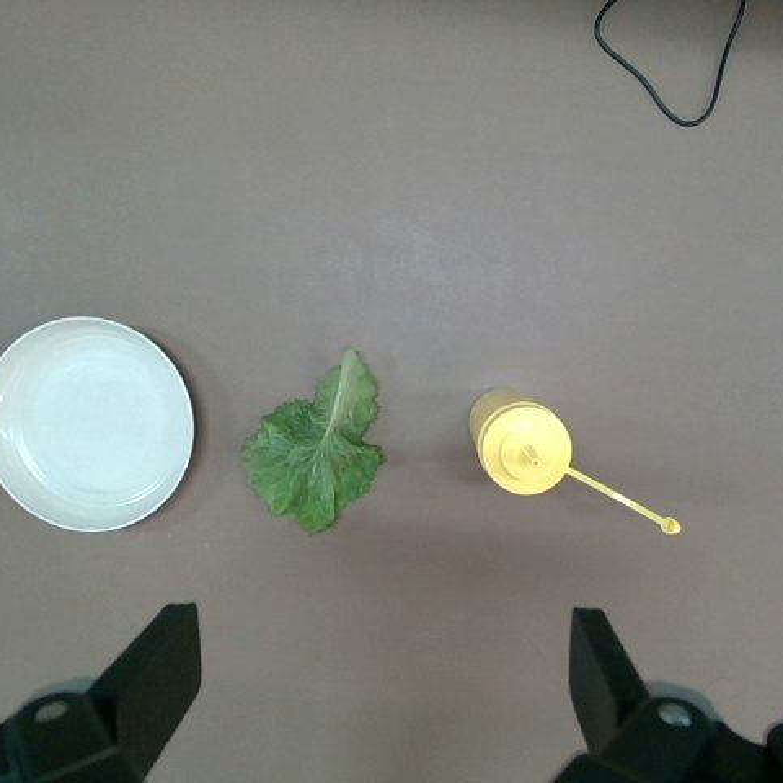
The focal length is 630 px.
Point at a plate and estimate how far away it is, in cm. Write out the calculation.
Position in the image: (87, 411)
Edge pixels: (10, 347), (163, 500)
Size in pixels = √((163 − 10)² + (500 − 347)²) = 216 px
Real size ≈ 19.8 cm
Distance from the camera = focal length × real size ÷ size in pixels = 630 × 19.8 ÷ 216 = 57.8 cm
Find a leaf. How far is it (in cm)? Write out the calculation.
Position in the image: (310, 464)
Edge pixels: (262, 498), (377, 407)
Size in pixels = √((377 − 262)² + (498 − 407)²) = 147 px
Real size ≈ 13.9 cm
Distance from the camera = focal length × real size ÷ size in pixels = 630 × 13.9 ÷ 147 = 59.6 cm
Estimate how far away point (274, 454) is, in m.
0.586
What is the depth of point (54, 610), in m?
0.612
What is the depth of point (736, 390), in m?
0.591
